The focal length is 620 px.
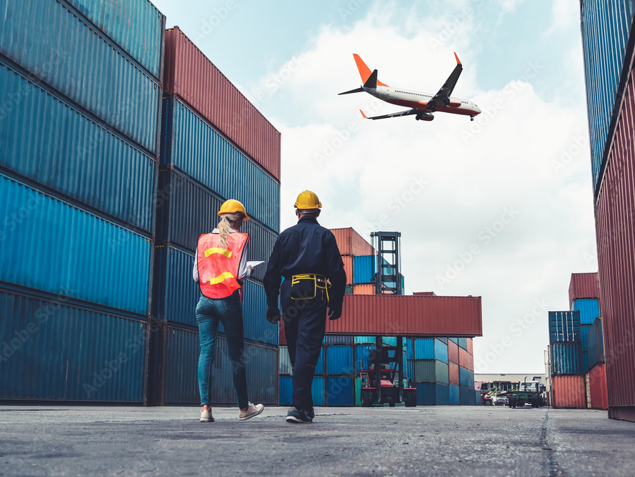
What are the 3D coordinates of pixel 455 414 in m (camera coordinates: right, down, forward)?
(2.44, 3.11, 10.97)

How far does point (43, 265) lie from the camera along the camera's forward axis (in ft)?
44.3

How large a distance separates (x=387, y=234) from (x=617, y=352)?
87.2 ft

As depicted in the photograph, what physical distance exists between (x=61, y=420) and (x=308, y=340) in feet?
7.10

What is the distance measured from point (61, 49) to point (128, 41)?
3.13 m

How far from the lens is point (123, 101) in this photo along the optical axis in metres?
17.1

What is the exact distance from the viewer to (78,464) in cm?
209

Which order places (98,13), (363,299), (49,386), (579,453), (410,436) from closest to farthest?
(579,453)
(410,436)
(49,386)
(98,13)
(363,299)

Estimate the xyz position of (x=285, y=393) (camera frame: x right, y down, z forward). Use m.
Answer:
(-1.98, 9.53, 37.88)

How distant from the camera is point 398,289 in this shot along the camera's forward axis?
33497 millimetres

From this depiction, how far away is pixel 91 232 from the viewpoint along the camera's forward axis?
15129 mm

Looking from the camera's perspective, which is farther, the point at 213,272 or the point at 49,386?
the point at 49,386

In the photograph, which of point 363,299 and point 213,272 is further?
point 363,299

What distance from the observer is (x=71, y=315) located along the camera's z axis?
46.2 feet

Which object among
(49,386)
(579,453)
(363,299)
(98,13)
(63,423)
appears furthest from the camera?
(363,299)

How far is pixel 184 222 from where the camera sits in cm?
1914

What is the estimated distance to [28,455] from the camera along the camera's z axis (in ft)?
7.50

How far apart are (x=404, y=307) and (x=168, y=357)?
14024 millimetres

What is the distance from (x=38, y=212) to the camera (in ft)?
44.3

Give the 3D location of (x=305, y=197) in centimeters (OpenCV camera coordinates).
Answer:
(-11, -36, 540)

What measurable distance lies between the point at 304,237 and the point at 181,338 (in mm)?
13945

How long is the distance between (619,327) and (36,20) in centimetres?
1348

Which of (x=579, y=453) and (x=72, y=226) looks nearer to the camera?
(x=579, y=453)
